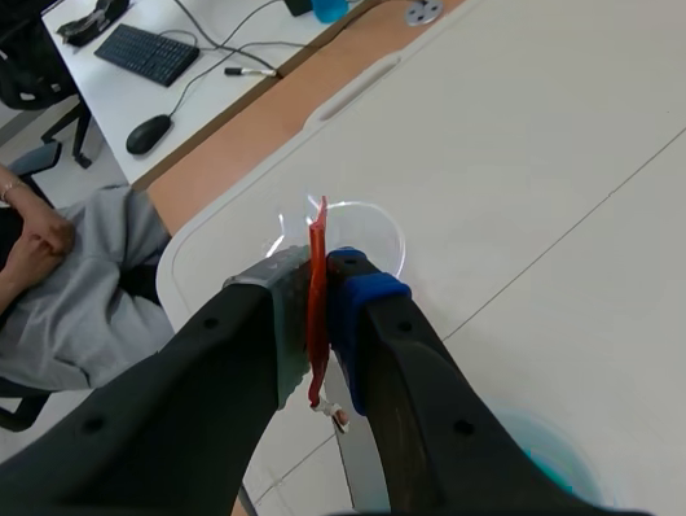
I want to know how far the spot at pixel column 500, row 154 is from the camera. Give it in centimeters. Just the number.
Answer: 39.4
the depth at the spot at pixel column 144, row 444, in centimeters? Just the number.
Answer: 6.6
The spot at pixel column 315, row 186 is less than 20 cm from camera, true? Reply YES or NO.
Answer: NO
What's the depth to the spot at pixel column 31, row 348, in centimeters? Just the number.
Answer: 107.6
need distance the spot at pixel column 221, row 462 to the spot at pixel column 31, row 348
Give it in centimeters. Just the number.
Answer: 117.7
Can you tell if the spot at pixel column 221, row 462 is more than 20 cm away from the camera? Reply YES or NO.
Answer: NO
